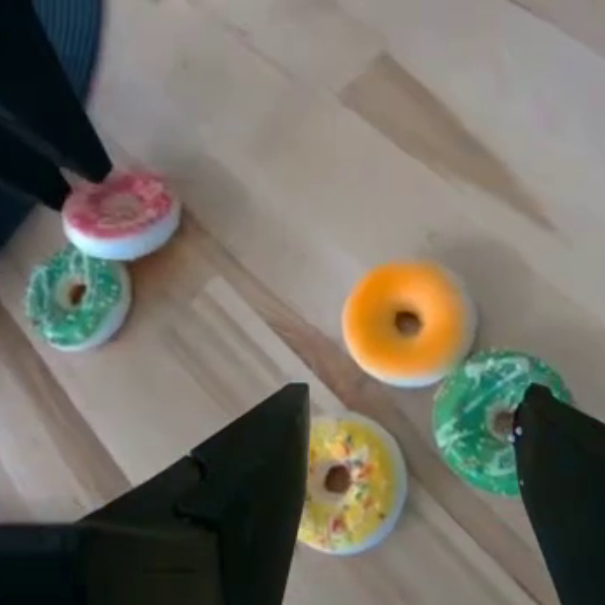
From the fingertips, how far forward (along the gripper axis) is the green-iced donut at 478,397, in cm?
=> 7.4
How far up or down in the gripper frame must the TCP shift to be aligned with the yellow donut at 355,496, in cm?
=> down by 6.8
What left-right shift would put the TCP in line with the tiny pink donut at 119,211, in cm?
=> left by 11.9
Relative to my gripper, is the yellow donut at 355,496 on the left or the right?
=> left
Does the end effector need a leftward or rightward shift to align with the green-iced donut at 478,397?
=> right
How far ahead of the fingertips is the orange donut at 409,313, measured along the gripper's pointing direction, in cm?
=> 10.4
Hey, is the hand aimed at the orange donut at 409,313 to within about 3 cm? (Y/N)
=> Y
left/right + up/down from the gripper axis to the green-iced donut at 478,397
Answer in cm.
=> right by 2.7 / down by 3.5
